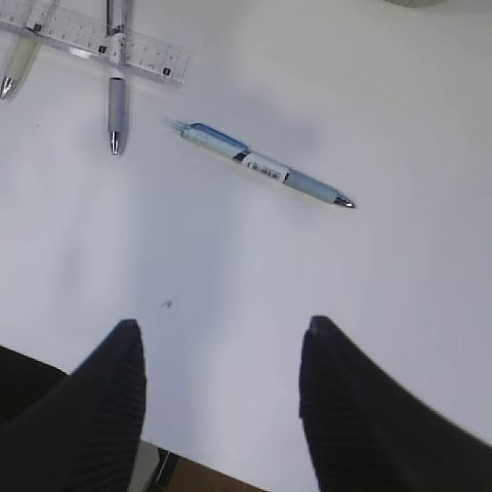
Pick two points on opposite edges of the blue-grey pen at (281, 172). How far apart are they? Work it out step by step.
Real size: about 14.8 cm
Edges: (174, 122), (355, 207)
Size in pixels = sqrt((355 - 174)^2 + (207 - 122)^2) = 200 px
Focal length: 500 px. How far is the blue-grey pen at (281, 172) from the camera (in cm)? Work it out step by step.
Distance = focal length * real size / size in pixels = 500 * 14.8 / 200 = 37.0 cm
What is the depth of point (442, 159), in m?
0.37
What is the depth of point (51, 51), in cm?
38.1
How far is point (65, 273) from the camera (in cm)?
37.1
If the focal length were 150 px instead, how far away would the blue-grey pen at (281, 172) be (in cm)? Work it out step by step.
Distance = focal length * real size / size in pixels = 150 * 14.8 / 200 = 11.1 cm
